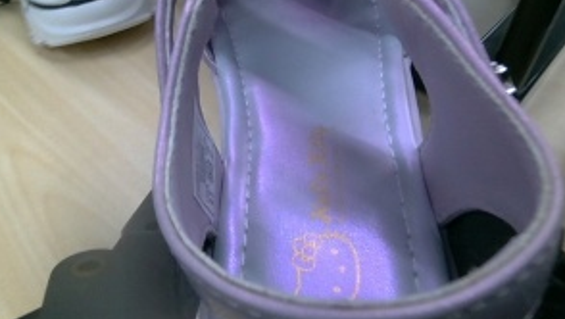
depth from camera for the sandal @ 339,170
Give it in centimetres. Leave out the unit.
9.4

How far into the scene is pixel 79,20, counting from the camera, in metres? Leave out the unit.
0.245

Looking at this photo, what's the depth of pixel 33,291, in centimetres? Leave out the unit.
16.1

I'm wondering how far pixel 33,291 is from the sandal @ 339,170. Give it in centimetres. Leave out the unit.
13.7

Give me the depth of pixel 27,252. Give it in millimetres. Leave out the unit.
172

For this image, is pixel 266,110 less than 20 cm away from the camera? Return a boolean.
true

